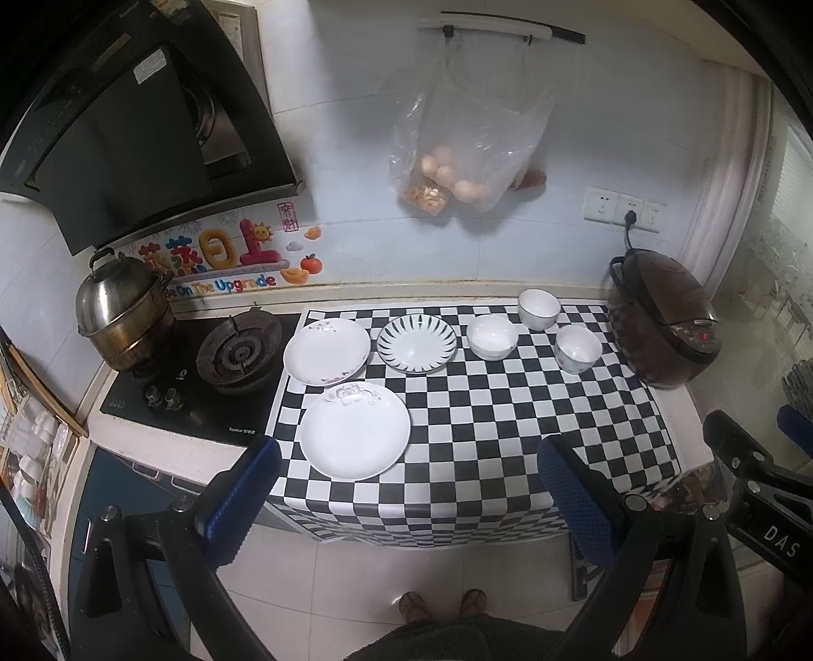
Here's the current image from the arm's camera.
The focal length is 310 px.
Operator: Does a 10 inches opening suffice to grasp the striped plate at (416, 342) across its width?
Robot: yes
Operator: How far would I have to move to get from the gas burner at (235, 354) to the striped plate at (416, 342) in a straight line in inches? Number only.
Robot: 18.1
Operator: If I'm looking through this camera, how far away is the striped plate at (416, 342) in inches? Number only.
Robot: 28.6
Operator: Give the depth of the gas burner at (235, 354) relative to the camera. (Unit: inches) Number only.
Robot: 27.4
